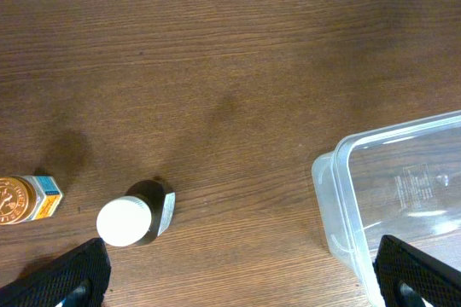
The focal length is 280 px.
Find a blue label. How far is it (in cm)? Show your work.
Position in the image: (43, 179)
Edges: (42, 176), (54, 194)
Apparent size = √((54 - 42)² + (194 - 176)²) = 22 px
Actual size ≈ 2.0 cm
Distance from the camera = focal length × actual size / apparent size = 280 × 2.0 / 22 = 25.5 cm
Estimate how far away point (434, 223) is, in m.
0.303
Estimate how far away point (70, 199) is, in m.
0.276
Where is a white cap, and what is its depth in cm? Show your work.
Position in the image: (123, 221)
Edges: (116, 199), (131, 243)
Apparent size = √((131 - 116)² + (243 - 199)²) = 46 px
Actual size ≈ 2.9 cm
Distance from the camera = focal length × actual size / apparent size = 280 × 2.9 / 46 = 17.7 cm
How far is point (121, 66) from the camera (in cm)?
29.4
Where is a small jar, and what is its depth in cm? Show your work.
Position in the image: (20, 199)
Edges: (18, 177), (22, 221)
Apparent size = √((22 - 18)² + (221 - 177)²) = 44 px
Actual size ≈ 3.7 cm
Distance from the camera = focal length × actual size / apparent size = 280 × 3.7 / 44 = 23.5 cm
